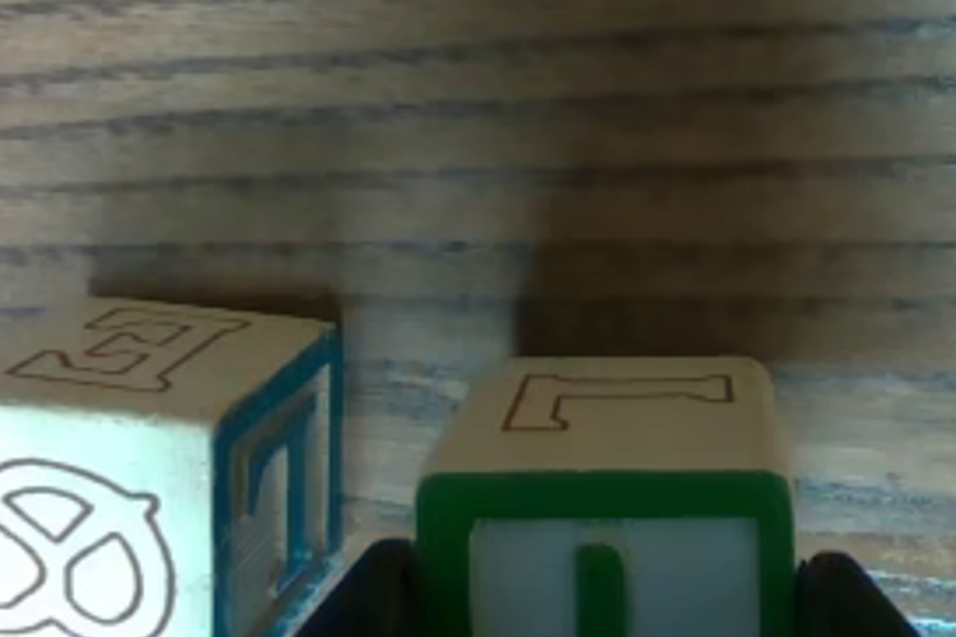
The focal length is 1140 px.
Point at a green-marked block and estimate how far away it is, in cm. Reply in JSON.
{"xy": [604, 516], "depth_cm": 8.4}
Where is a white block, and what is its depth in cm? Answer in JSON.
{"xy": [120, 439], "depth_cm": 9.7}
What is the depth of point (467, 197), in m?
0.121
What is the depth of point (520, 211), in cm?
12.0
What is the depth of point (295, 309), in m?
0.125
